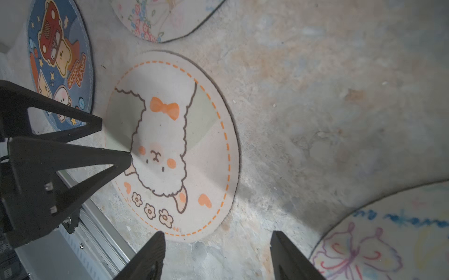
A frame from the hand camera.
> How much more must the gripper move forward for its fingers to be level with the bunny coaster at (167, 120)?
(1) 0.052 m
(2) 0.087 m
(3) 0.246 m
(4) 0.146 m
2
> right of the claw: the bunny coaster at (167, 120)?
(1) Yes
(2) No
2
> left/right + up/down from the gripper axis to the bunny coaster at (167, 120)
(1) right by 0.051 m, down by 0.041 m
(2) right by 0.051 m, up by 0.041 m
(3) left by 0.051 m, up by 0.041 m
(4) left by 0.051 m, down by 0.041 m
3
